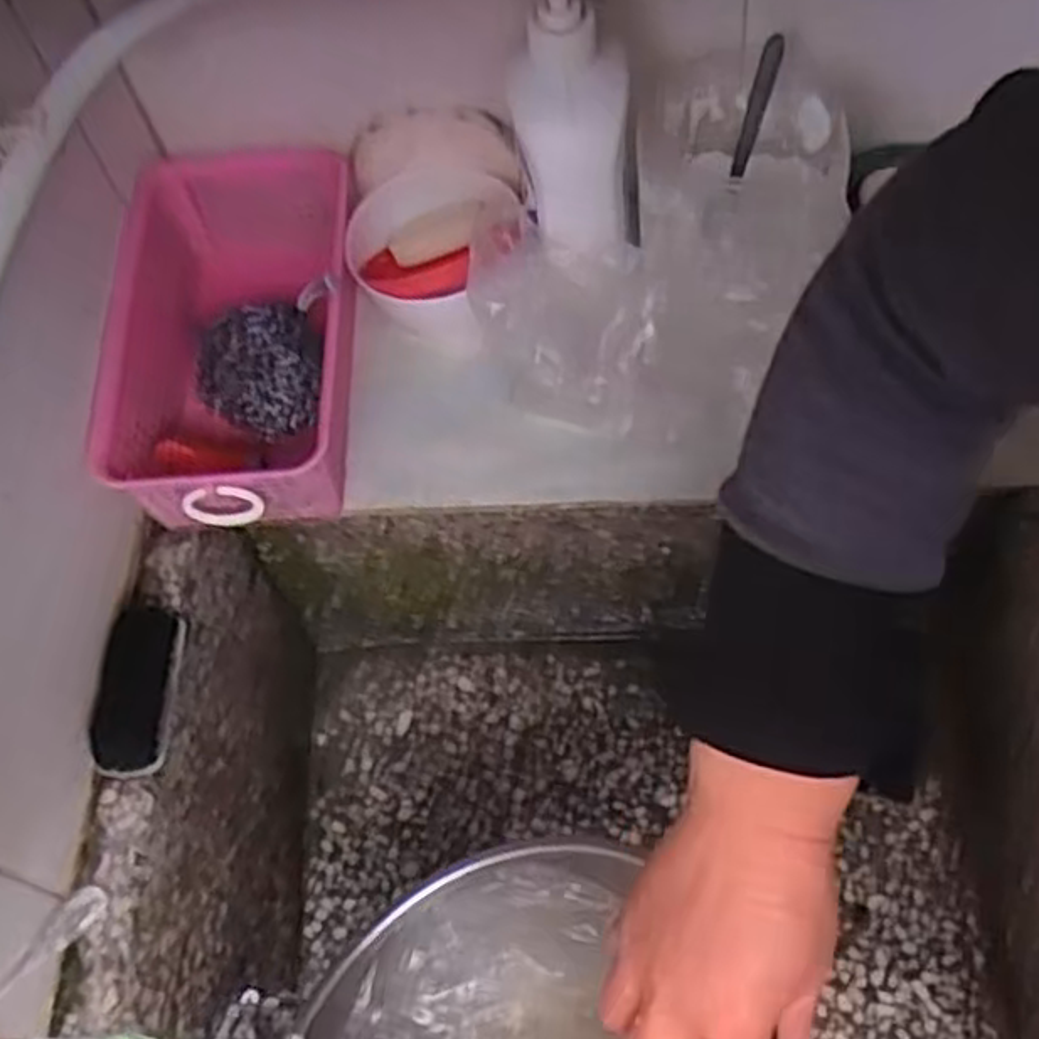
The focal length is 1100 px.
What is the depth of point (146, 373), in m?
0.528
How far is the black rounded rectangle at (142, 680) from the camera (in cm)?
51.8
